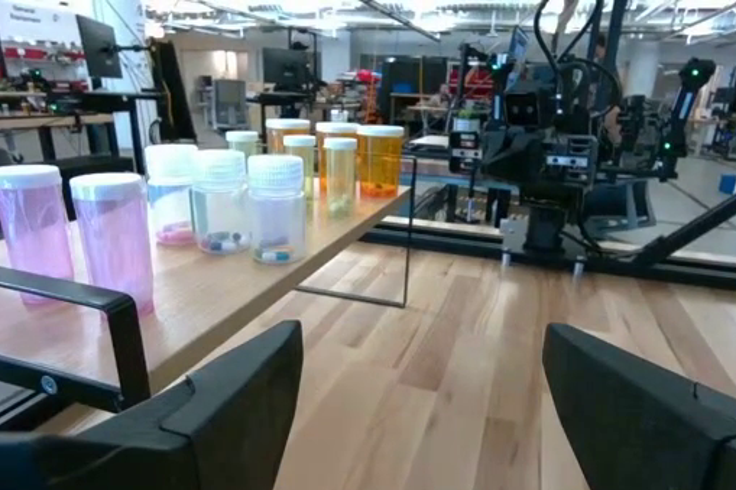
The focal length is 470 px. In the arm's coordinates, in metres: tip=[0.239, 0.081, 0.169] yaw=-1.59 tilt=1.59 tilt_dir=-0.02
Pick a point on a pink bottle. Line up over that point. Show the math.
Pink bottle: pixel (109, 194)
Going straight down, the gripper lands: below the image
Gap right in the image ≈ -0.125 m
Gap up in the image ≈ 0.089 m
Image right, in the arm's axes = (cos(yaw), sin(yaw)) = (cos(-1.59), sin(-1.59)) = (-0.019, -1.000)
Image up, in the arm's axes = (-sin(yaw), cos(yaw)) = (1.000, -0.019)
Move = gap right × image right + gap up × image up = -0.125 × (-0.019, -1.000) + 0.089 × (1.000, -0.019) = (0.091, 0.123) m
Goal = tip + move = (0.239, 0.081) + (0.091, 0.123) = (0.330, 0.204) m
Distance to move = √(0.091² + 0.123²) = 0.153 m
Lined up already (within 0.02 m)? 0.153 ≥ 0.02, so no
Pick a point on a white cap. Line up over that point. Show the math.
White cap: pixel (19, 175)
Going straight down, the gripper lands: below the image
Gap right in the image ≈ -0.172 m
Gap up in the image ≈ 0.104 m
Image right, in the arm's axes = (cos(yaw), sin(yaw)) = (cos(-1.59), sin(-1.59)) = (-0.019, -1.000)
Image up, in the arm's axes = (-sin(yaw), cos(yaw)) = (1.000, -0.019)
Move = gap right × image right + gap up × image up = -0.172 × (-0.019, -1.000) + 0.104 × (1.000, -0.019) = (0.107, 0.170) m
Goal = tip + move = (0.239, 0.081) + (0.107, 0.170) = (0.346, 0.251) m
Distance to move = √(0.107² + 0.170²) = 0.201 m
Lined up already (within 0.02 m)? 0.201 ≥ 0.02, so no
